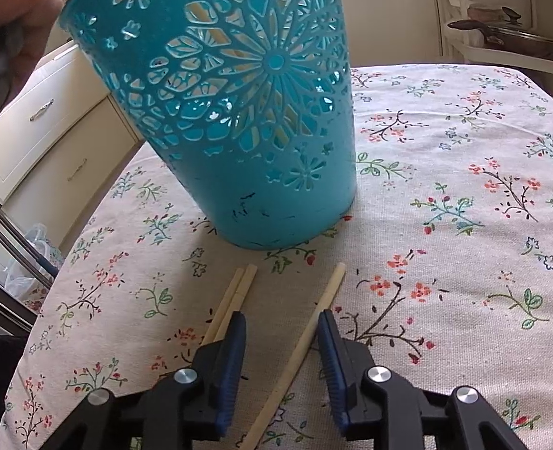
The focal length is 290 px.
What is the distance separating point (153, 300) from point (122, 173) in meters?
0.207

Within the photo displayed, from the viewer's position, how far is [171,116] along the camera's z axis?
10.3 centimetres

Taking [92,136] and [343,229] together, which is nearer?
[343,229]

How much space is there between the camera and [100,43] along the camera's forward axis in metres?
0.079

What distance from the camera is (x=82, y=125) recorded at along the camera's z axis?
3.593ft

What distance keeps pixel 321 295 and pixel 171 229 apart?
5.08 inches

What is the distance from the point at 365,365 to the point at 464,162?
161mm

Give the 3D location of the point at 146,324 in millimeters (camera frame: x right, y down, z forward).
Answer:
(-79, 58, 157)

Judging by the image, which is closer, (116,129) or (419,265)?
(419,265)

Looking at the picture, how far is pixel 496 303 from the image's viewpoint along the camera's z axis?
0.104 m

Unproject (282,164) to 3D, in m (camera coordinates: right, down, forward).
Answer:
(0.002, -0.026, 0.126)

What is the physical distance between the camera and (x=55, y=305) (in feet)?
0.637

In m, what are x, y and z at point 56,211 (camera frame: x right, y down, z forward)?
(-0.951, -0.082, 1.002)

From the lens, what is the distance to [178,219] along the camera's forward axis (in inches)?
8.57

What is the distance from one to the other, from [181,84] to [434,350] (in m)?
0.144

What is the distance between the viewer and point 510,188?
5.61 inches

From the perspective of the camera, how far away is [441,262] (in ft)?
0.423

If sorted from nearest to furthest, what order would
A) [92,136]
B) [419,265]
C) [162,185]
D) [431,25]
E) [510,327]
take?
[510,327]
[419,265]
[162,185]
[431,25]
[92,136]

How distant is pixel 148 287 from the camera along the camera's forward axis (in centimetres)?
17.8

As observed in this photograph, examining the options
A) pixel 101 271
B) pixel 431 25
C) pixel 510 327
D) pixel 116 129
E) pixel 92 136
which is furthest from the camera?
pixel 116 129

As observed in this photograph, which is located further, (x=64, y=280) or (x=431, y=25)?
(x=431, y=25)

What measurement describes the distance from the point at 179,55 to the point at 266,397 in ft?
0.451

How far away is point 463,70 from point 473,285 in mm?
293
